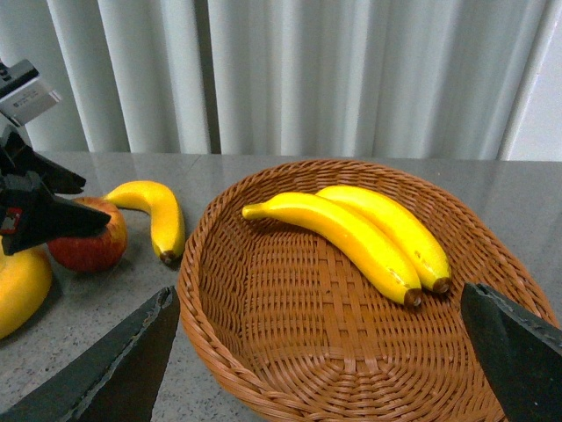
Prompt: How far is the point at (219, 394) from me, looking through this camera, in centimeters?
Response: about 23.9 cm

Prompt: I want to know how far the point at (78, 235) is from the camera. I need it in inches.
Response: about 11.7 in

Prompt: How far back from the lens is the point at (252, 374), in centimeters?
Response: about 17.5 cm

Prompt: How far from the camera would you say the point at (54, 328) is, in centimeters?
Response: about 28.9 cm

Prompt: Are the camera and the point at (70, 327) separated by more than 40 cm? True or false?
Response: false

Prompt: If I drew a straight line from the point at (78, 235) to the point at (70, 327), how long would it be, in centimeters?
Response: about 7.7 cm

